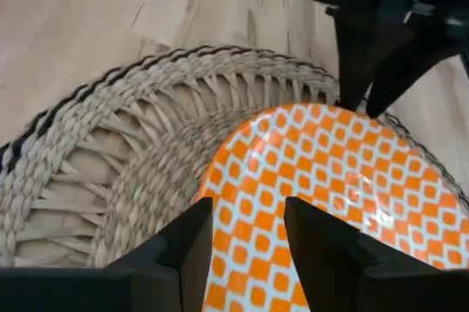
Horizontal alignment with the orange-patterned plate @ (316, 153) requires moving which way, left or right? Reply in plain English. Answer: From what I can see, right.
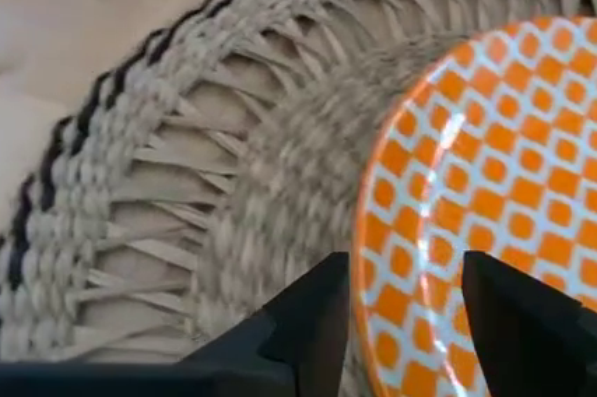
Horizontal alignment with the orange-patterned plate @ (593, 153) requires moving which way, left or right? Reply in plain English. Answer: From what I can see, right.
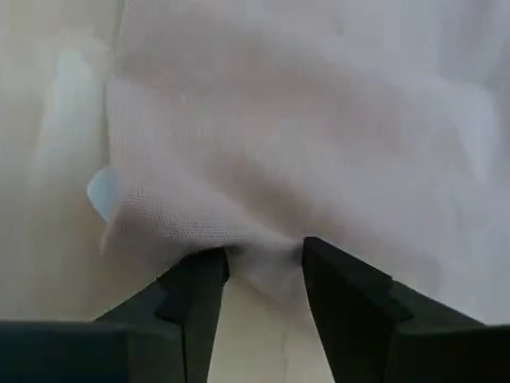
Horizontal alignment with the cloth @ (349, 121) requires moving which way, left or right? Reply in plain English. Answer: From what I can see, right.
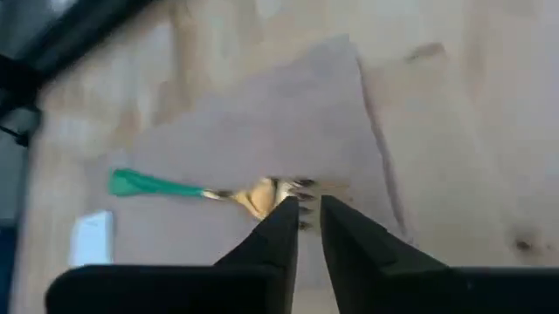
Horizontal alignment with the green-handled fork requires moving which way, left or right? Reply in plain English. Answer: From what I can see, left.
